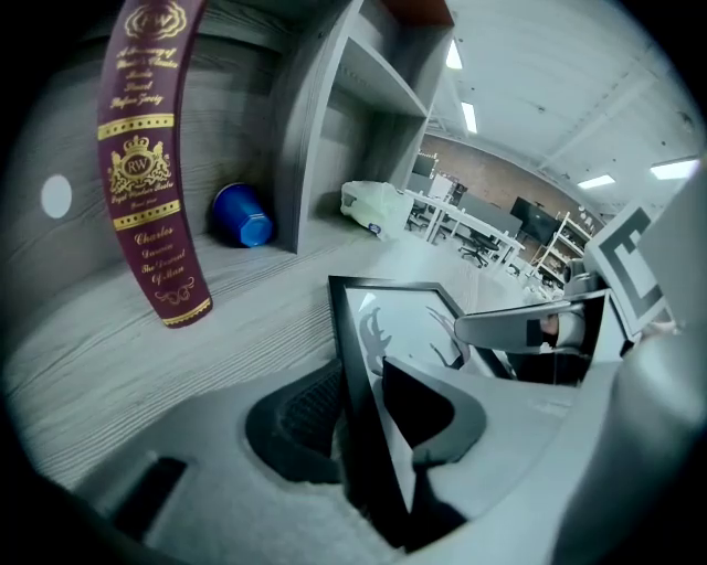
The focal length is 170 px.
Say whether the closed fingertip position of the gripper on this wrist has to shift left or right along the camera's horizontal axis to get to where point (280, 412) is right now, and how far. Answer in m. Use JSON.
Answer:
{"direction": "left", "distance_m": 0.038}

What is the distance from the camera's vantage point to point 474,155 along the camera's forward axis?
327.3 centimetres

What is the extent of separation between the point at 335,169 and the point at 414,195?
2.151 meters

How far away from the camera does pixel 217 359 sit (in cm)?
8.7

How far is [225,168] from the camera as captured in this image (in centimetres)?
17.2

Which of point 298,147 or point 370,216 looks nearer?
point 298,147

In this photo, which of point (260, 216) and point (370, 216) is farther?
point (370, 216)

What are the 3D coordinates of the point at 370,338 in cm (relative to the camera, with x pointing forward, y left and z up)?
(12.6, -0.9, -4.5)

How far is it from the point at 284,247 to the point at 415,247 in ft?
0.854

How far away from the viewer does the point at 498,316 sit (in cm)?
11.1

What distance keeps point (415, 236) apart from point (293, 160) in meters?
0.343

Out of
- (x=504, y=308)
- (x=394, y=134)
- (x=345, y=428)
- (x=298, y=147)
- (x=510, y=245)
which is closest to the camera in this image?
(x=345, y=428)

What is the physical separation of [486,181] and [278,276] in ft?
17.824

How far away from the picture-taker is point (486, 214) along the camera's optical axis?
1696 millimetres

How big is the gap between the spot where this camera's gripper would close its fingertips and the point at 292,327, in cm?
6.6

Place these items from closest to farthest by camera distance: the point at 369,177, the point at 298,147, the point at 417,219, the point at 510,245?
1. the point at 298,147
2. the point at 369,177
3. the point at 510,245
4. the point at 417,219

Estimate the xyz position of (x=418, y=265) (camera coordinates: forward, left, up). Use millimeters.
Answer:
(275, -101, 26)

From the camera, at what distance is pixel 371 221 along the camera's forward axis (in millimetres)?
309

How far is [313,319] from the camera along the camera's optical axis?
0.138 metres

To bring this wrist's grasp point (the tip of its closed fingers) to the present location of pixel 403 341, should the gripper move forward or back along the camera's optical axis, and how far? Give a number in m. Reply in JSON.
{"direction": "forward", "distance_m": 0.021}

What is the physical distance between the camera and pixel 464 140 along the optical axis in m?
3.219

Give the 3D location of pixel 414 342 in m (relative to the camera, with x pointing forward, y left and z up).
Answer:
(0.133, -0.047, -0.053)

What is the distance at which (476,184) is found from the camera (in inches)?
140.86

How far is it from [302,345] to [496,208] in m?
2.455

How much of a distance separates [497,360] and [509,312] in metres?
0.065

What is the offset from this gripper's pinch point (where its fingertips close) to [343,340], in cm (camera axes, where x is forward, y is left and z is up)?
(0.7, 1.9, 1.0)

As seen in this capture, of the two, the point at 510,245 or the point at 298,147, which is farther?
the point at 510,245
